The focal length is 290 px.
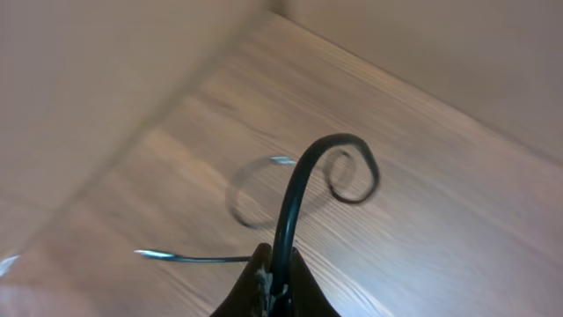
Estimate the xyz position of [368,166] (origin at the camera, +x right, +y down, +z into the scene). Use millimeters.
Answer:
(153, 14, 511)

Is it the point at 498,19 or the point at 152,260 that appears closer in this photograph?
the point at 498,19

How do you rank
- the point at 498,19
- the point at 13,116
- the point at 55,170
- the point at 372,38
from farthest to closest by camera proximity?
the point at 372,38 > the point at 55,170 > the point at 498,19 > the point at 13,116

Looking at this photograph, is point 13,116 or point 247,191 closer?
point 13,116

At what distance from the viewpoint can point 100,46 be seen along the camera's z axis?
40.9cm

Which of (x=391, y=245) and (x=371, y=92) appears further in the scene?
(x=371, y=92)

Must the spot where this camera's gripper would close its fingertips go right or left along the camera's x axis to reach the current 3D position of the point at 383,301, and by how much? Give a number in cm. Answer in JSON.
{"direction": "right", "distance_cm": 15.3}

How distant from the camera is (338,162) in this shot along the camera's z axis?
517 millimetres

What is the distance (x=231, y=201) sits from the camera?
49.9 cm

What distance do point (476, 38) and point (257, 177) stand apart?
16.21 inches

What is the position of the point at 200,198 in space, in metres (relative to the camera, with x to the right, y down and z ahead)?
(-0.145, 0.070, 0.504)

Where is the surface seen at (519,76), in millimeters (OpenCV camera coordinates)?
(361, -126, 430)

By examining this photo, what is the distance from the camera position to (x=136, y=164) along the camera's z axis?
1.762 ft

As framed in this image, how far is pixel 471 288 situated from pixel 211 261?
1.319 ft

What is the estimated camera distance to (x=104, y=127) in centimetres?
48.8

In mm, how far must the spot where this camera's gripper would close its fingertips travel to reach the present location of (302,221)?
392

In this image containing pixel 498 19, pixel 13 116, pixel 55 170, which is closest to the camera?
pixel 13 116

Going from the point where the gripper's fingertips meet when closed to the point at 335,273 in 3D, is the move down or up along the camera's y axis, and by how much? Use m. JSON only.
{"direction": "down", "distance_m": 0.145}

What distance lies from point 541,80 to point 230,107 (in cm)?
51.1

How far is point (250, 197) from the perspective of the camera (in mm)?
500

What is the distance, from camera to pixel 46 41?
1.154ft

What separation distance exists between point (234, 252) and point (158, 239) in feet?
0.433

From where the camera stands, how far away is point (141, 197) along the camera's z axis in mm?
510

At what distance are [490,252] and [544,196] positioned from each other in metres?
0.143

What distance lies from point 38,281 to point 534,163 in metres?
0.864

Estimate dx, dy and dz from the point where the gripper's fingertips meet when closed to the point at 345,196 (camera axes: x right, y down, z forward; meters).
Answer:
(0.109, 0.031, 0.396)

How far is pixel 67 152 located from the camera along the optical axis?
0.456 meters
